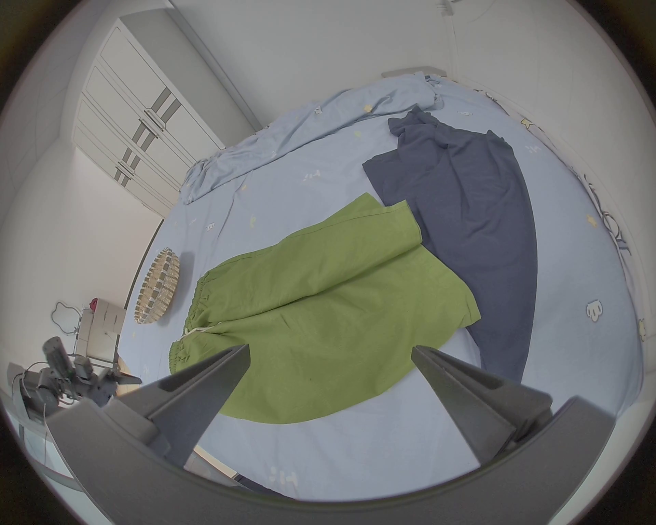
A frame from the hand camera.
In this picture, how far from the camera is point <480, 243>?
Around 20.7 cm.

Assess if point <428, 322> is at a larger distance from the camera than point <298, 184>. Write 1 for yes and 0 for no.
0

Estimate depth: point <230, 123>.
Around 107.7 cm.

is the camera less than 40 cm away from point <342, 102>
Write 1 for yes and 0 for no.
0

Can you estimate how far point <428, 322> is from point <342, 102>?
Around 75.6 cm.

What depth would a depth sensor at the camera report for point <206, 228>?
Around 55.9 cm.

